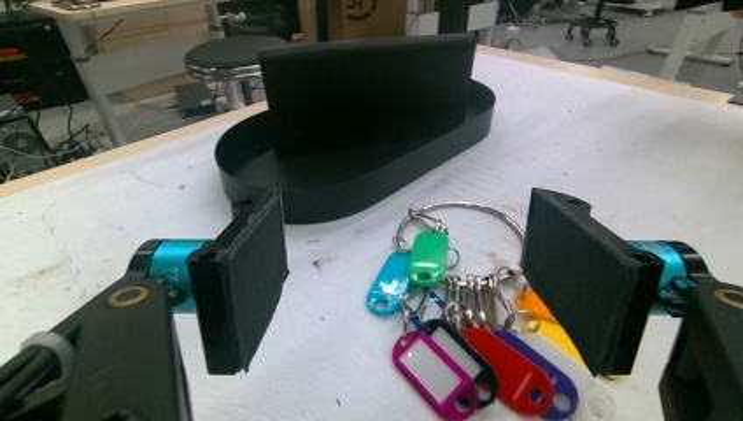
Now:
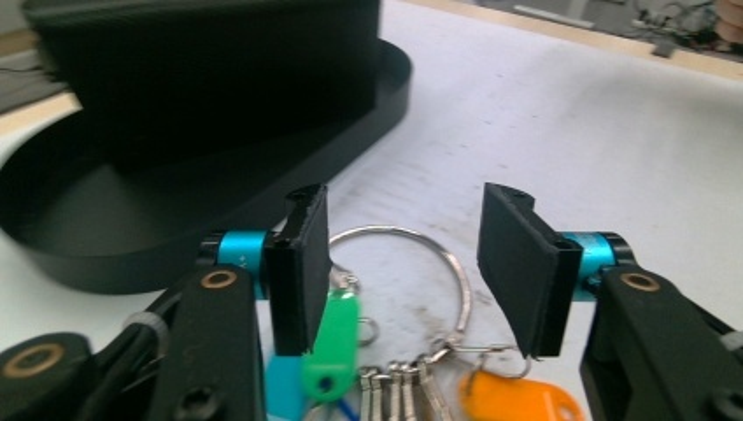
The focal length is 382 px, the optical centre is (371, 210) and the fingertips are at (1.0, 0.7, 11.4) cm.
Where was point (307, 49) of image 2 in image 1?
[418, 81]
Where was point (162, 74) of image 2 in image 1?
[321, 90]
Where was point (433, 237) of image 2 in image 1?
[504, 213]
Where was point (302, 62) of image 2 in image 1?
[413, 89]
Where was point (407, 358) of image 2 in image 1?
[480, 275]
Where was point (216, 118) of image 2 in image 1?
[348, 124]
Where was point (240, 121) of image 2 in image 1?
[363, 128]
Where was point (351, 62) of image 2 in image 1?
[448, 92]
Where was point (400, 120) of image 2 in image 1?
[483, 138]
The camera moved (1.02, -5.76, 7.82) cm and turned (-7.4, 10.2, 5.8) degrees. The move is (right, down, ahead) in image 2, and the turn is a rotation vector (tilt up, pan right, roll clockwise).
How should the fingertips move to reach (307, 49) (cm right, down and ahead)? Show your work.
Match in image 1: (418, 81)
Lens distortion: small
Without the rotation = (418, 81) rotated by (7.4, -10.2, -5.8) degrees = (334, 23)
Shift in x = 334 − 307 = 27 px
Pixels from centre = 334 − 371 = -37 px
Depth = (focal length × move right − pixels from centre × move ahead) ÷ shift = (382 × 1.02 − (-37) × 7.82) ÷ 27 = (389.64 − (-289.34)) ÷ 27 = 678.98 ÷ 27 = 25.1 cm
Right of the camera = (x − centre x) × depth ÷ focal length = (307 − 371) × 25.1 ÷ 382 = -4.2 cm
Down from the camera = (y − centre y) × depth ÷ focal length = (49 − 210) × 25.1 ÷ 382 = -10.6 cm
From the fingertips = (right, down, depth) − fingertips = (-4.2, -10.6, 25.1) − (1.0, 0.7, 11.4) = (-5.2, -11.3, 13.7) cm
Between the fingers? no
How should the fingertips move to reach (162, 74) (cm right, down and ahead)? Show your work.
Match in image 1: (321, 90)
Lens distortion: small
Without the rotation = (321, 90) rotated by (7.4, -10.2, -5.8) degrees = (229, 36)
Shift in x = 229 − 162 = 67 px
Pixels from centre = 229 − 371 = -142 px
Depth = (focal length × move right − pixels from centre × move ahead) ÷ shift = (382 × 1.02 − (-142) × 7.82) ÷ 67 = (389.64 − (-1110.44)) ÷ 67 = 1500.08 ÷ 67 = 22.4 cm
Right of the camera ≈ -12.4 cm
Down from the camera ≈ -8.1 cm
From the fingertips = (right, down, depth) − fingertips = (-12.4, -8.1, 22.4) − (1.0, 0.7, 11.4) = (-13.4, -8.8, 11.0) cm
Between the fingers? no
